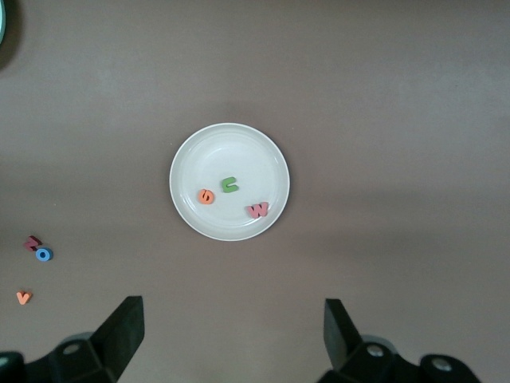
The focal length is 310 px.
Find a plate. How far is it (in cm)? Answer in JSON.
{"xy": [224, 151], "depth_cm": 51.9}
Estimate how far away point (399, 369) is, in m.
0.100
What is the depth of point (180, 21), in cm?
48.4
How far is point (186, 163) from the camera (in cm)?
51.5
